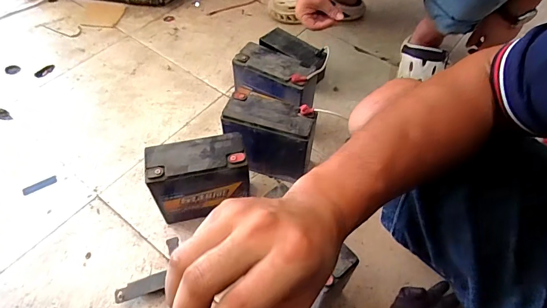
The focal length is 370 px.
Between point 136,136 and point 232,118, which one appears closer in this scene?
point 232,118

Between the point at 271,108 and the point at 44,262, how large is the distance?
0.53m

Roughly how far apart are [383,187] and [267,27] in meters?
0.96

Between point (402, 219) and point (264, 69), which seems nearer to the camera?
point (402, 219)

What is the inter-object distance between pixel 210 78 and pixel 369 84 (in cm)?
45.6

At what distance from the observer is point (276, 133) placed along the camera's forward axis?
701 mm

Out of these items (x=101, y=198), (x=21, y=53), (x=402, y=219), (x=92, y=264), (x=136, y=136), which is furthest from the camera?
(x=21, y=53)

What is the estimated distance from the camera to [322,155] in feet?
2.88

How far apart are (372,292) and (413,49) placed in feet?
2.07

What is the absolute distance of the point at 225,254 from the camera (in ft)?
0.71

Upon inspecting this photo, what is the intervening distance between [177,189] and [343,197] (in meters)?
0.44

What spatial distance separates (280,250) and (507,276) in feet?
1.12

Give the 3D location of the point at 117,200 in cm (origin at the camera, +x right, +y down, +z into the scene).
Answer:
(-33.8, 10.1, 79.2)

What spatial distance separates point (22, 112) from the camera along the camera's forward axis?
0.94m

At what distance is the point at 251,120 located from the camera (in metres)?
0.71

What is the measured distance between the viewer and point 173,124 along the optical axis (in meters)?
0.93

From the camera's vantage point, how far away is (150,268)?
0.70m

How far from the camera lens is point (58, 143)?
2.911 ft

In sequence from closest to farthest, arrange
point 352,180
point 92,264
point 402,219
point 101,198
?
point 352,180, point 402,219, point 92,264, point 101,198

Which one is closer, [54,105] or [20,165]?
[20,165]

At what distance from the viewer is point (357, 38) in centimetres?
111.7

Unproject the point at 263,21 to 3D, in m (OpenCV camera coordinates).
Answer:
(-0.031, -0.419, 1.162)

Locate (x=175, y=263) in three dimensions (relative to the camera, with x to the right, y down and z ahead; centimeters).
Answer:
(-6.0, 6.7, 22.4)
